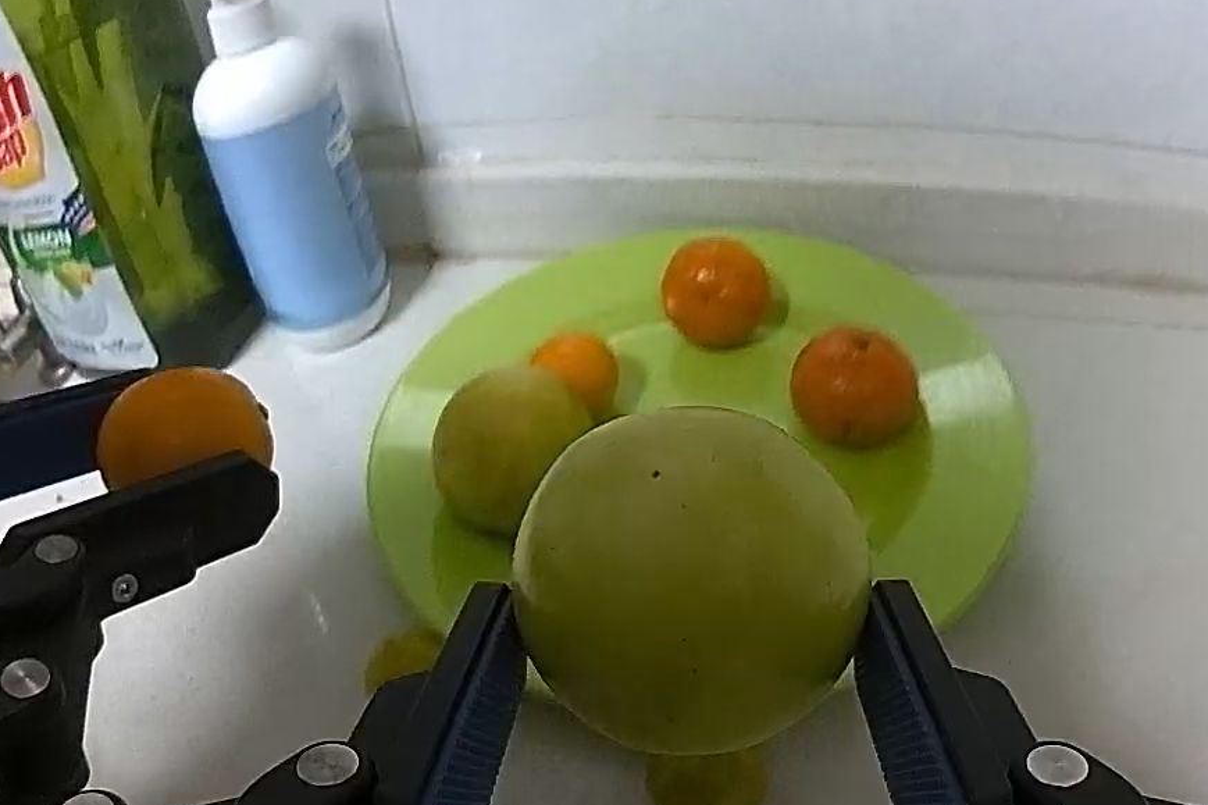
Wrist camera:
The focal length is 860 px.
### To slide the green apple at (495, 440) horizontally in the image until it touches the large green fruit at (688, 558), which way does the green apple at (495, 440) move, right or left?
right

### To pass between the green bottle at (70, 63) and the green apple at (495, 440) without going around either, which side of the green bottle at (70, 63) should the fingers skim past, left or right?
right

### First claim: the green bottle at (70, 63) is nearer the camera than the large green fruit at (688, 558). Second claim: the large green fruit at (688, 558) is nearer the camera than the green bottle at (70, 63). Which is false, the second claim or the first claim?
the first claim

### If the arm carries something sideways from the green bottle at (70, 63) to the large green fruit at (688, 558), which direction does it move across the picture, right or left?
right

